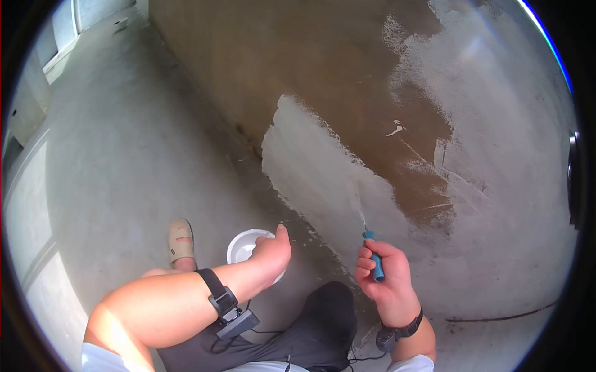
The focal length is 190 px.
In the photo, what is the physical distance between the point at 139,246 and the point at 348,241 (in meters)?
0.849

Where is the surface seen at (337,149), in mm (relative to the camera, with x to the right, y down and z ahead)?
(111, -80, 476)

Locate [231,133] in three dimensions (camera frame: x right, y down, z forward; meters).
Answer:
(-0.290, -0.220, 0.831)

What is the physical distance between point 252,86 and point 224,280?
0.559 meters

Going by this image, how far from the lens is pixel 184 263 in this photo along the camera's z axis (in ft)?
1.877

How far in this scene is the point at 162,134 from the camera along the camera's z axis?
0.744 m

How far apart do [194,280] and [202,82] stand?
0.903 metres

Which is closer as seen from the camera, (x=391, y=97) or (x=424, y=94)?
(x=424, y=94)

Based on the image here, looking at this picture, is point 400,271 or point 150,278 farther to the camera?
point 400,271

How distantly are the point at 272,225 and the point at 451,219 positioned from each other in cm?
68.2

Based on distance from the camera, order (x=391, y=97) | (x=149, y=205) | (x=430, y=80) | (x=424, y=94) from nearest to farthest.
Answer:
(x=430, y=80) → (x=424, y=94) → (x=391, y=97) → (x=149, y=205)

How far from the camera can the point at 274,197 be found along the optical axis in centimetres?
84.9

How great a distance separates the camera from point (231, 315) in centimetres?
21.1

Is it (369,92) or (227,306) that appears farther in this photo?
(369,92)

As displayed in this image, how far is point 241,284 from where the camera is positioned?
0.234 meters

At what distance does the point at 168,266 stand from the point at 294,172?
62.2 cm

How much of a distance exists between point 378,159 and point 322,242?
0.551m

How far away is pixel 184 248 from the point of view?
1.945 feet

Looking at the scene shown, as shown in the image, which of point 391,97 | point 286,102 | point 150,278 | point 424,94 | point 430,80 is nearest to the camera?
point 150,278

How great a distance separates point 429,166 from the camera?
30.8 centimetres

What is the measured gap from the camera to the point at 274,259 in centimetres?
28.4

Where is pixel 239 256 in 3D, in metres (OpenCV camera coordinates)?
(-0.151, 0.209, 0.484)

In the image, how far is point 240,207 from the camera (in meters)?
0.786
